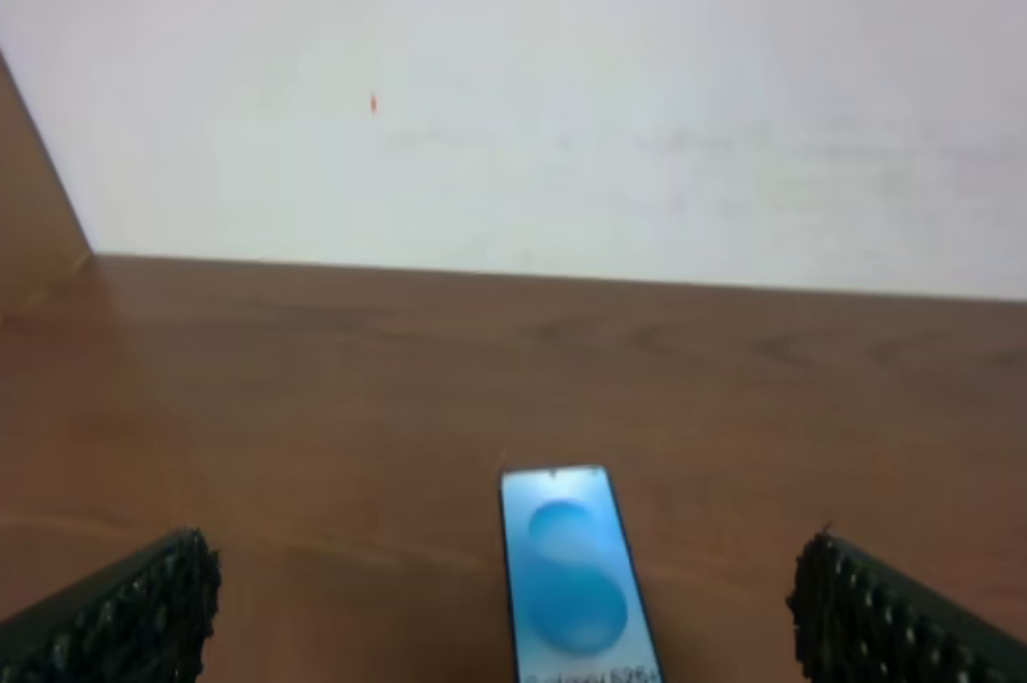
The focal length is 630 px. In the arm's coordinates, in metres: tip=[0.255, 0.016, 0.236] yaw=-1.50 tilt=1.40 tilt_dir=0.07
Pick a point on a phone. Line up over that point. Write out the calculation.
Phone: at (585, 651)
Spot straight below the gripper: below the picture
Error right in the picture ≈ 0.041 m
Error up in the picture ≈ 0.115 m
Picture right, in the arm's axes = (cos(yaw), sin(yaw)) = (cos(-1.50), sin(-1.50)) = (0.071, -0.997)
Picture up, in the arm's axes = (-sin(yaw), cos(yaw)) = (0.997, 0.071)
Move = error right · picture right + error up · picture up = 0.041 · (0.071, -0.997) + 0.115 · (0.997, 0.071) = (0.118, -0.033) m
Target = tip + move = (0.255, 0.016) + (0.118, -0.033) = (0.373, -0.017) m
Length of the move = √(0.118² + (-0.033)²) = 0.123 m
Already lined up (within 0.02 m)? 0.123 ≥ 0.02, so no
